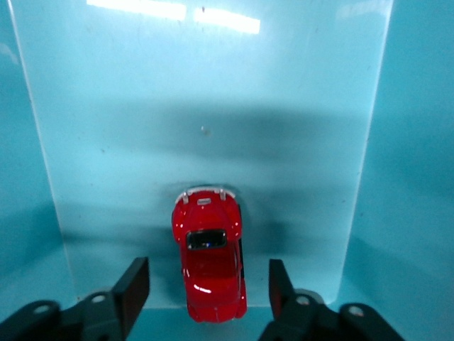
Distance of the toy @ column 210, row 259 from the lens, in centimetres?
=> 17.7 centimetres
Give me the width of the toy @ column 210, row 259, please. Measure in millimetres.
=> 40 millimetres
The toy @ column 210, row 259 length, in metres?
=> 0.096 metres
